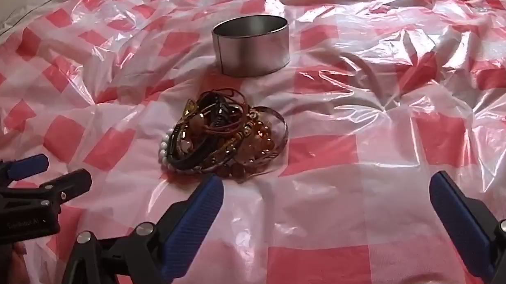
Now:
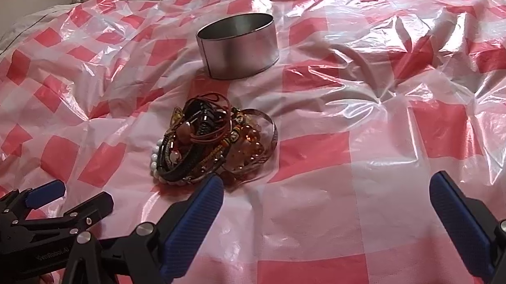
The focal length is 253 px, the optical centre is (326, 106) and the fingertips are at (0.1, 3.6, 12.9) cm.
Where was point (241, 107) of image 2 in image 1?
[253, 104]
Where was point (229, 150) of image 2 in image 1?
[241, 144]
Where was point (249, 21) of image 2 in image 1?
[264, 23]
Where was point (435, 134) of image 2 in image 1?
[435, 143]
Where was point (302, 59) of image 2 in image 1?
[313, 63]
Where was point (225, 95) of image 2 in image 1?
[240, 91]
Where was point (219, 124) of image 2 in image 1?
[233, 118]
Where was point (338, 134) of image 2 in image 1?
[346, 136]
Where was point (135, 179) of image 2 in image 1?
[142, 166]
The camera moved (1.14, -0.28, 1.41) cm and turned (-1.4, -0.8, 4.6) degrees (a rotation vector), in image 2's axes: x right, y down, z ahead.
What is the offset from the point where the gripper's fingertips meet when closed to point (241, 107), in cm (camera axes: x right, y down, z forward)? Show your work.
Match in image 1: (253, 104)
Lens distortion: small
Without the rotation = (253, 104) rotated by (1.4, 0.8, -4.6) degrees = (257, 104)
Shift in x = 257 − 241 = 16 px
Pixels from centre = 257 − 326 = -69 px
Depth = (focal length × move right − pixels from centre × move ahead) / shift = (253 × 1.14 − (-69) × 1.41) / 16 = (288.42 − (-97.29)) / 16 = 385.71 / 16 = 24.1 cm
Right of the camera ≈ -8.4 cm
Down from the camera ≈ 0.2 cm
Offset = (right, down, depth) − fingertips = (-8.4, 0.2, 24.1) − (0.1, 3.6, 12.9) = (-8.5, -3.4, 11.2) cm
Between the fingers? no
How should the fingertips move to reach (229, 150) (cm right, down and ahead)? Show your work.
Match in image 1: (241, 144)
Lens distortion: too large to triangulate
Depth ≈ 18.2 cm
Right of the camera ≈ -7.4 cm
Down from the camera ≈ 3.4 cm
Offset = (right, down, depth) − fingertips = (-7.4, 3.4, 18.2) − (0.1, 3.6, 12.9) = (-7.5, -0.2, 5.3) cm
Between the fingers? no
